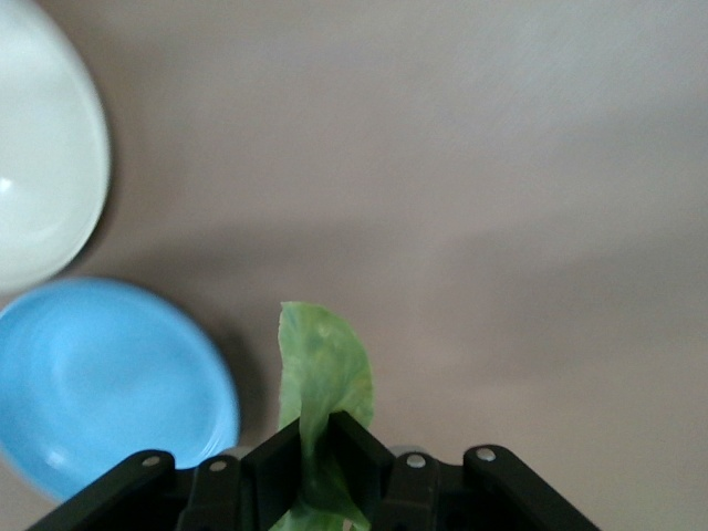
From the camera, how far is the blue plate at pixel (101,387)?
0.331 m.

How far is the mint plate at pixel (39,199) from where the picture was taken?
I'd estimate 0.287 m.

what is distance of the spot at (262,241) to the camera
Maybe 0.290 m.

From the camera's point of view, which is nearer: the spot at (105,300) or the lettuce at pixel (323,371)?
The lettuce at pixel (323,371), I think.

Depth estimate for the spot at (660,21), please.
Its depth is about 0.238 m.

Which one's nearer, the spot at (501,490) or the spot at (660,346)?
The nearer one is the spot at (501,490).

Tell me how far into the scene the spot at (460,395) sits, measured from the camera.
It's about 0.311 m away.

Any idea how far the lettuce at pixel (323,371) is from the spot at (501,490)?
They're about 0.065 m apart.

